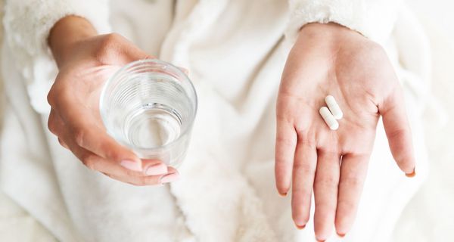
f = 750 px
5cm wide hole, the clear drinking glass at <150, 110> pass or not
No
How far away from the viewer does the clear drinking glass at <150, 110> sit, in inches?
24.3in
